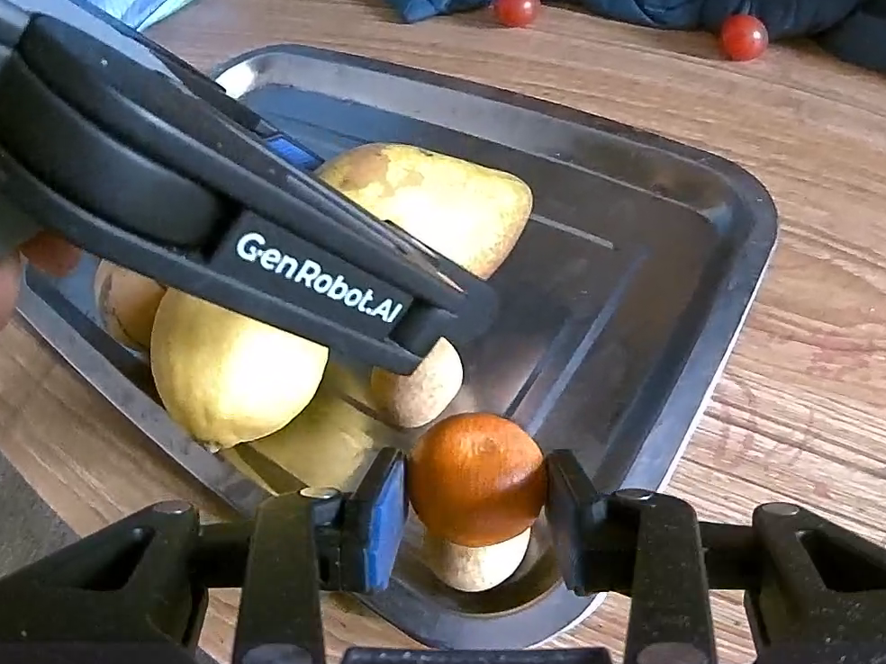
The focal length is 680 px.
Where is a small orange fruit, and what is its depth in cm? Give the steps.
Position in the image: (475, 471)
Edges: (477, 414), (477, 546)
Size in the image = 546 - 414 = 132 px
True size ≈ 2.7 cm
Depth = focal length * true size / size in the image = 680 * 2.7 / 132 = 13.9 cm
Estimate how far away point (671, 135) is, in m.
0.284
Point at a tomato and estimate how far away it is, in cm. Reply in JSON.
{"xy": [740, 36], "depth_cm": 30.1}
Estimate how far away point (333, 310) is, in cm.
12.6
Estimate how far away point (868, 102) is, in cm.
28.4
